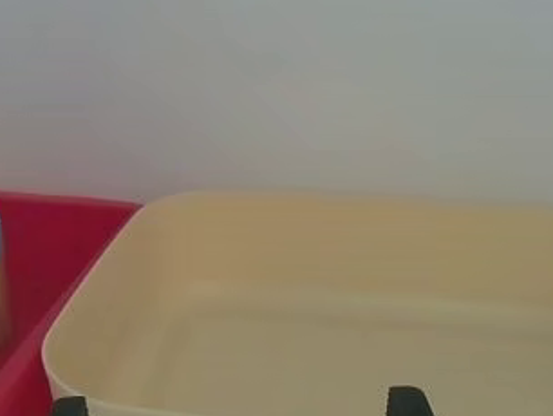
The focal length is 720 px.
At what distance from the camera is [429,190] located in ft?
1.705

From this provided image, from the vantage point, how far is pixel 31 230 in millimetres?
494

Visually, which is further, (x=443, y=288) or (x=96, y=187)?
(x=96, y=187)

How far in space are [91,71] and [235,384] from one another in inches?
9.97

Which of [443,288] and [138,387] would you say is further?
[443,288]

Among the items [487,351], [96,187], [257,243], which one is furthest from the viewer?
[96,187]

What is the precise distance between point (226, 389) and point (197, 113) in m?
0.207

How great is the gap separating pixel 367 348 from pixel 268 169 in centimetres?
15.1

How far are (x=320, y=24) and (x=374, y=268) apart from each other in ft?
0.555

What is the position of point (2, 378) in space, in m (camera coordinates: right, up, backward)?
(-0.120, -0.075, -0.298)

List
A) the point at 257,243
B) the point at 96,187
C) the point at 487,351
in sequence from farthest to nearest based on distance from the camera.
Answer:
the point at 96,187 > the point at 257,243 > the point at 487,351

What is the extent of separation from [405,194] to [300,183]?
0.245 feet

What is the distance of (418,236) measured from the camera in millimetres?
493

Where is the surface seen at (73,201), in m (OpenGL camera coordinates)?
(-0.143, 0.004, -0.491)

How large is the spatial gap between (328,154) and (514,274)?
150 millimetres

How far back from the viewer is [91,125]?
1.748ft

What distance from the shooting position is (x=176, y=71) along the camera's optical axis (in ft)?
1.675

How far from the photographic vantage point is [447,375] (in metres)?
0.436

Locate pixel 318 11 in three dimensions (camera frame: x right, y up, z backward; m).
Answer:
(0.027, 0.129, -0.485)

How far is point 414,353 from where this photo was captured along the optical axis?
457mm

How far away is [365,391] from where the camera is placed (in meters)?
0.419

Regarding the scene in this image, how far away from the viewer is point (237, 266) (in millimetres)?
508

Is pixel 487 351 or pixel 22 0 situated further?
pixel 22 0
